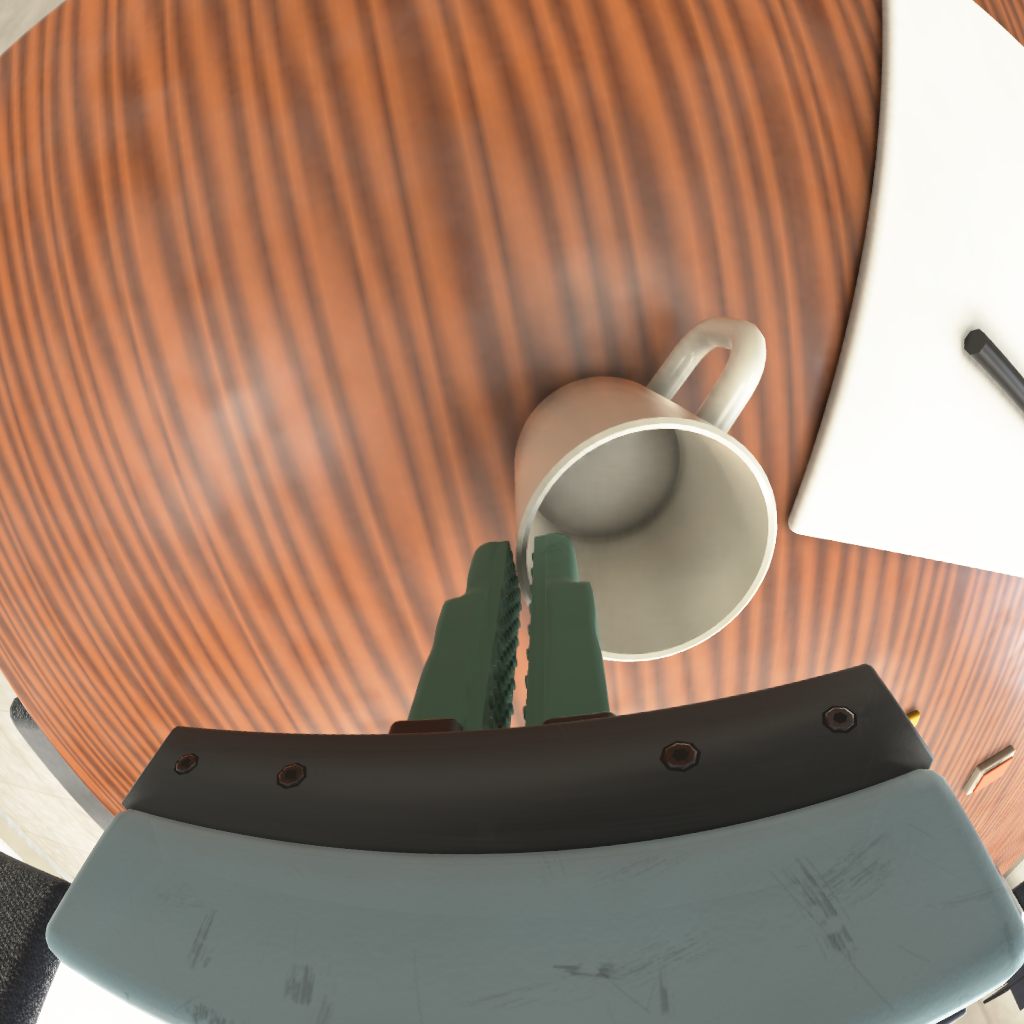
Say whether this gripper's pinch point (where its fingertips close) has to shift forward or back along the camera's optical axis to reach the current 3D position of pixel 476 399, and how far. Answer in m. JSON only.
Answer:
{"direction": "forward", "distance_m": 0.062}

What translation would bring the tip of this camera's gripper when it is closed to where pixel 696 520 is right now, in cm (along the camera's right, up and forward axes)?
(6.9, 1.3, 4.5)

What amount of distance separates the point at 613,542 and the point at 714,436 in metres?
0.104

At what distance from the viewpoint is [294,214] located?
17.8 cm

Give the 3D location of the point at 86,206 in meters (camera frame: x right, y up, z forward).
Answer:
(-0.213, 0.153, 0.163)

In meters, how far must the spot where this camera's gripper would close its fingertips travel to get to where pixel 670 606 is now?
0.060

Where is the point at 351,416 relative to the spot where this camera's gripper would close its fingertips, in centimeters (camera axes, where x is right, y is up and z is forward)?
(-7.4, 5.8, 6.3)

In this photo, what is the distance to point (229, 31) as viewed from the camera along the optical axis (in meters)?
0.136

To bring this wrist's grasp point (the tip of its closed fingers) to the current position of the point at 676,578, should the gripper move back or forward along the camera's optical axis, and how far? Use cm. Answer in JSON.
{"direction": "forward", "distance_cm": 3.5}

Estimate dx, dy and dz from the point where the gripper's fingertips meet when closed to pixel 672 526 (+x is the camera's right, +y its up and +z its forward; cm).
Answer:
(6.3, 1.0, 6.0)

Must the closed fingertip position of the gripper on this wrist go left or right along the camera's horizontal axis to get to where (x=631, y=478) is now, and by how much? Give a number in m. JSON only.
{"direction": "right", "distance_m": 0.048}

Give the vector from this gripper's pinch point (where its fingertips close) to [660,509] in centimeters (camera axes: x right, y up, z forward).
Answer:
(6.3, 1.7, 7.6)

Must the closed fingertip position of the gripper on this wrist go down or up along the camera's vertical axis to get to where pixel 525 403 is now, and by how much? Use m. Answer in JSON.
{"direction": "up", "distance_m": 0.062}

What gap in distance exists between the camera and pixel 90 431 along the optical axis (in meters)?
0.210

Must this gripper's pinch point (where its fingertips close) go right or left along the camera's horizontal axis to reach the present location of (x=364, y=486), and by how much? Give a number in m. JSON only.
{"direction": "left", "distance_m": 0.072}

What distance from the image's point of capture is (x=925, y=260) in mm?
173

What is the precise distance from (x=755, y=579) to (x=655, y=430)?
0.087 metres

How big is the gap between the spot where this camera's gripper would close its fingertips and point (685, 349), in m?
0.101

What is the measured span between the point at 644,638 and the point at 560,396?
0.094 metres

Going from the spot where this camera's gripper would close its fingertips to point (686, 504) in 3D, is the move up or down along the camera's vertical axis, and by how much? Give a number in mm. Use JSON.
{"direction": "up", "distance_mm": 19}
